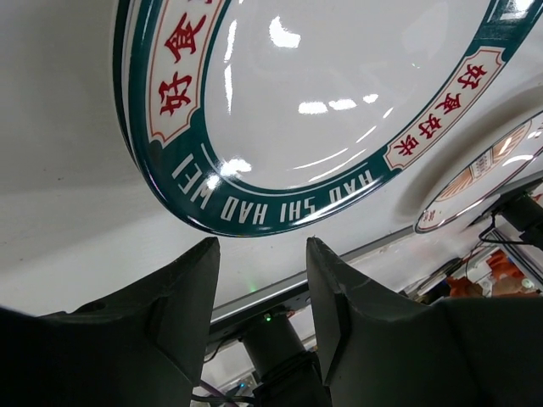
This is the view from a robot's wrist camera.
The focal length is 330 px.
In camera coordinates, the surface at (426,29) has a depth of 0.142 m.
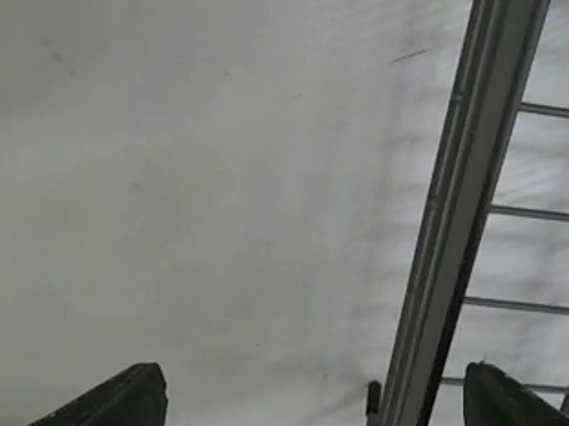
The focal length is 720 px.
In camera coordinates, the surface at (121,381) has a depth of 0.130 m.
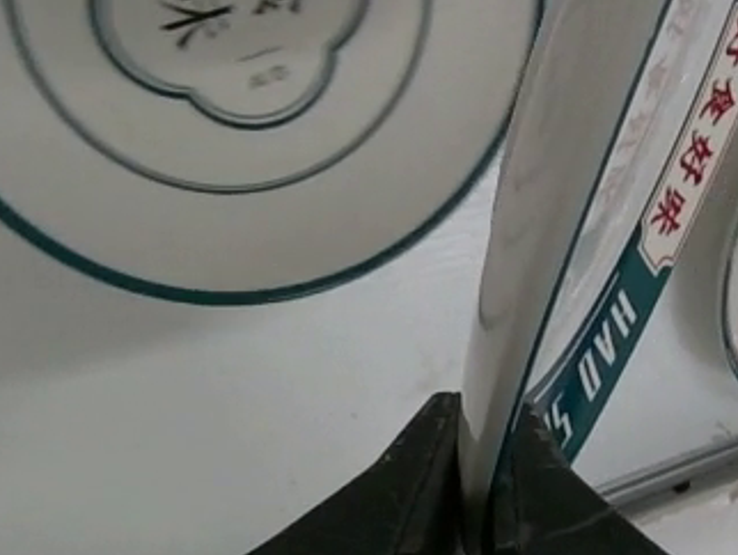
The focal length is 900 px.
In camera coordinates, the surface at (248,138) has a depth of 0.280 m.
